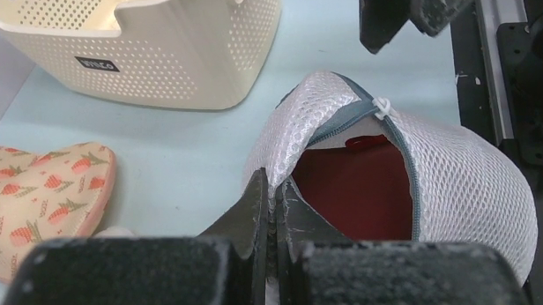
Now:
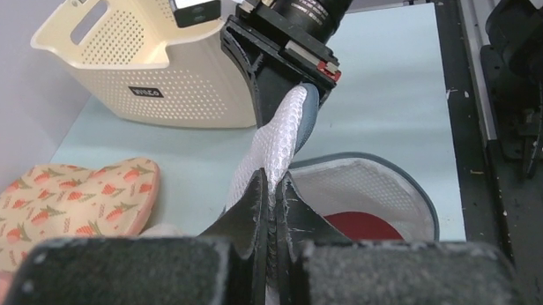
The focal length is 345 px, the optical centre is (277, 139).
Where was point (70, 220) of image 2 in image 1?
[3, 220]
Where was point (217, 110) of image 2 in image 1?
[185, 89]
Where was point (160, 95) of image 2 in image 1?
[115, 69]
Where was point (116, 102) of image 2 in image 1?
[64, 74]
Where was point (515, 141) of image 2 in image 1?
[536, 142]
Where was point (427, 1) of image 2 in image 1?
out of view
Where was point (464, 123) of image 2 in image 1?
[474, 116]
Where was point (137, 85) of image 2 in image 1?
[85, 55]
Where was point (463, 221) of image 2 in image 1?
hidden
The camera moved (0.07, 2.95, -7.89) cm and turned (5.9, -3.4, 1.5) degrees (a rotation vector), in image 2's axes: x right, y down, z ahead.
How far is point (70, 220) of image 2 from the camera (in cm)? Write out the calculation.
In image 1: (3, 220)
Lens distortion: small
Corrected for the turn = (3, 220) rotated by (-5.9, 3.4, -1.5) degrees = (30, 261)
Disparity in y = 261 − 220 = 41 px
Pixels from centre = 261 − 139 = 122 px
Depth = (focal length × move down − pixels from centre × move ahead) / disparity = (345 × 2.95 − 122 × (-7.89)) / 41 = (1017.75 − (-962.58)) / 41 = 1980.33 / 41 = 48.3 cm
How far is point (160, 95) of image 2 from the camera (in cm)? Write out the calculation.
In image 1: (115, 69)
Lens distortion: small
Corrected for the turn = (115, 69) rotated by (-5.9, 3.4, -1.5) degrees = (140, 110)
Disparity in x = 140 − 160 = -20 px
Pixels from centre = 140 − 277 = -137 px
Depth = (focal length × move right − pixels from centre × move ahead) / disparity = (345 × 0.07 − (-137) × (-7.89)) / (-20) = (24.15 − 1080.93) / (-20) = -1056.78 / (-20) = 52.8 cm
